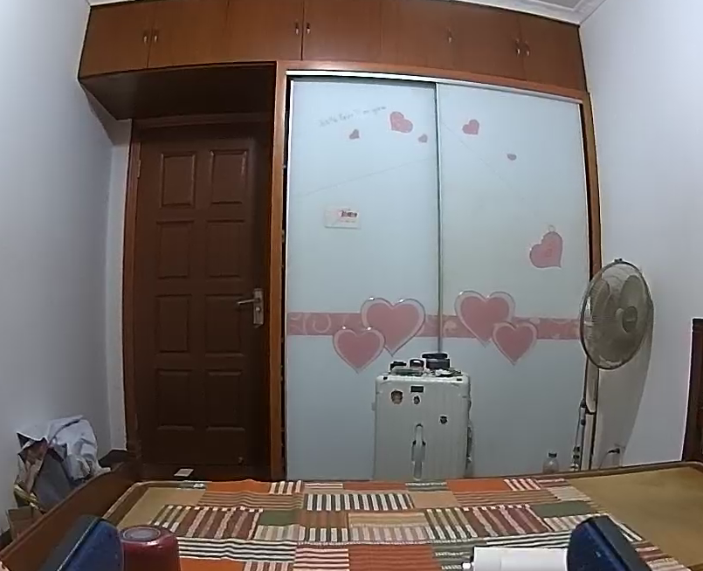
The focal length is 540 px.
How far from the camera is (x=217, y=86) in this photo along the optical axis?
2.612 meters

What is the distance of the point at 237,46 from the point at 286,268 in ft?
3.672

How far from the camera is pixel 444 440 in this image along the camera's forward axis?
1.960 metres

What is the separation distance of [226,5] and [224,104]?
0.617 meters

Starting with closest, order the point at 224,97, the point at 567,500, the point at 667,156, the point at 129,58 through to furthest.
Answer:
the point at 567,500 < the point at 667,156 < the point at 129,58 < the point at 224,97

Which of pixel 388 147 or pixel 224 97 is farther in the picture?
pixel 224 97

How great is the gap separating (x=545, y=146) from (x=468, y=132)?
398 mm

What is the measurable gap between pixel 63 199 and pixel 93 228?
0.401m

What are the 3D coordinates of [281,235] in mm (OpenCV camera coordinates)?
(-308, -227, 2372)

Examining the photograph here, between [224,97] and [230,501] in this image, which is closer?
[230,501]

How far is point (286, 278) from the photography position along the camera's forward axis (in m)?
2.385

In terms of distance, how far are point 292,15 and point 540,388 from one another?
216.5 centimetres

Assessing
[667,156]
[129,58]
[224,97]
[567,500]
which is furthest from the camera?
[224,97]

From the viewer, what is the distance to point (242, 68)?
2.418m

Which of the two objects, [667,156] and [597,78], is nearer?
[667,156]

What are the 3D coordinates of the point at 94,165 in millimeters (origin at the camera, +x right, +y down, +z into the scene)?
(-1378, -693, 2639)

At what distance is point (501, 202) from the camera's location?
2457mm

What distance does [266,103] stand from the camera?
2.869 meters

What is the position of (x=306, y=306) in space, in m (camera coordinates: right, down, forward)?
(-0.197, 0.090, 2.382)

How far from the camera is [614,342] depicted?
190.6cm

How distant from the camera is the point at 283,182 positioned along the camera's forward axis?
238.5cm

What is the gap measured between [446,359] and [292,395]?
2.304ft

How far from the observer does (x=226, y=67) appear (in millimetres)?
2404
